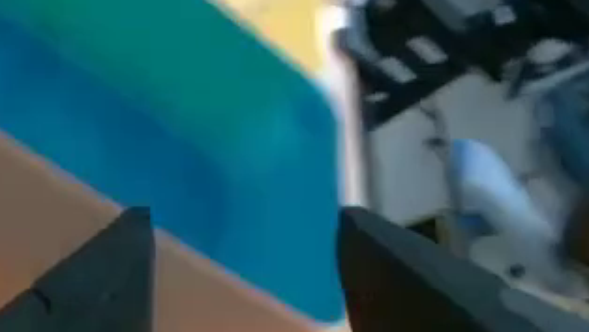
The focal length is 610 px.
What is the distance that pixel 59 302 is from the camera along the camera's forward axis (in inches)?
2.67

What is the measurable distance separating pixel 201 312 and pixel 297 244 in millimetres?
57

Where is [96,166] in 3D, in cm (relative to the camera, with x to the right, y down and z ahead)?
(-8.5, 0.0, 25.2)

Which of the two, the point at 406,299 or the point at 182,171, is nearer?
the point at 406,299

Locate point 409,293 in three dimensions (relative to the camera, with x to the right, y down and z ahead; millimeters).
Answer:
(14, 16, 84)

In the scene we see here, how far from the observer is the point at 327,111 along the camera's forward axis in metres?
0.278

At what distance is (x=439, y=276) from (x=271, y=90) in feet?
0.700

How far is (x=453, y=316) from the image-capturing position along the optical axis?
7.4cm

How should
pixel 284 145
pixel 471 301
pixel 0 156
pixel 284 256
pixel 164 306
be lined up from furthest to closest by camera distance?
pixel 284 145, pixel 284 256, pixel 164 306, pixel 0 156, pixel 471 301

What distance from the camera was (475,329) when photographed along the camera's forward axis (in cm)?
7.0

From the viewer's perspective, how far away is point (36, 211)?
0.174 metres

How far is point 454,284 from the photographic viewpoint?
8.0 cm

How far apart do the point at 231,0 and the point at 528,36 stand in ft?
1.616

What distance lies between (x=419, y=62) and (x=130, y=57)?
1.779 feet

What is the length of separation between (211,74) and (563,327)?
230 millimetres

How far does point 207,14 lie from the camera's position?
0.858ft

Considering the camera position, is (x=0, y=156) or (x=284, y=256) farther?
(x=284, y=256)

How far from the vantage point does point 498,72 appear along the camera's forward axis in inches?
31.05

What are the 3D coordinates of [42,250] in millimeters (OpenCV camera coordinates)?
(-79, 27, 183)

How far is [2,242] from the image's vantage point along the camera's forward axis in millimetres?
181

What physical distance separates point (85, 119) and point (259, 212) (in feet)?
0.291

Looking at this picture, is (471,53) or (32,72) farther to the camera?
(471,53)

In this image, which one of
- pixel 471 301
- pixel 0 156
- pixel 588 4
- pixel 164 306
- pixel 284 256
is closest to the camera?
pixel 471 301
